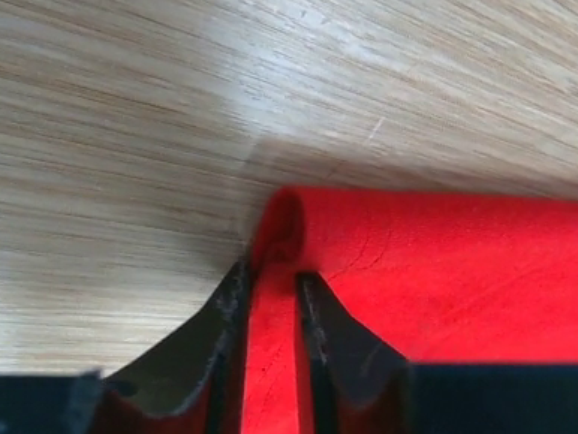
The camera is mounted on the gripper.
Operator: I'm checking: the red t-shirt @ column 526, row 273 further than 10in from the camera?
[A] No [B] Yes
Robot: A
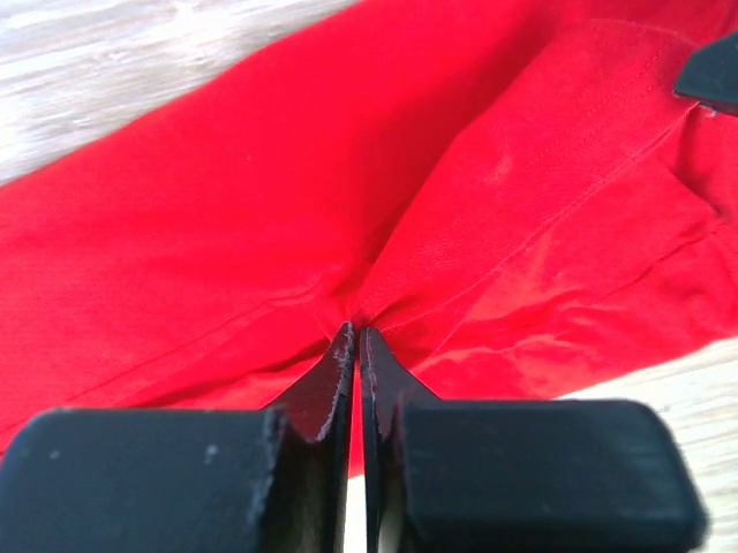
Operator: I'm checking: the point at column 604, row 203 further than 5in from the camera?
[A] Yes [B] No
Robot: A
